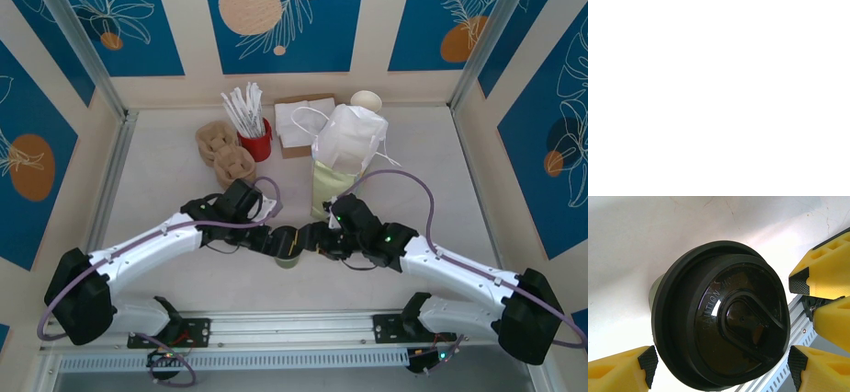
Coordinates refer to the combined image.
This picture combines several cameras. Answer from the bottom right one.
Operator: please estimate depth for the black lid at pixel column 723, row 323
(a) 86 millimetres
(b) 52 millimetres
(c) 143 millimetres
(d) 31 millimetres
Robot: a
Operator: camera view, up or down, to get the fingers pointed at the black lid at pixel column 723, row 323
(a) up
(b) down
Robot: a
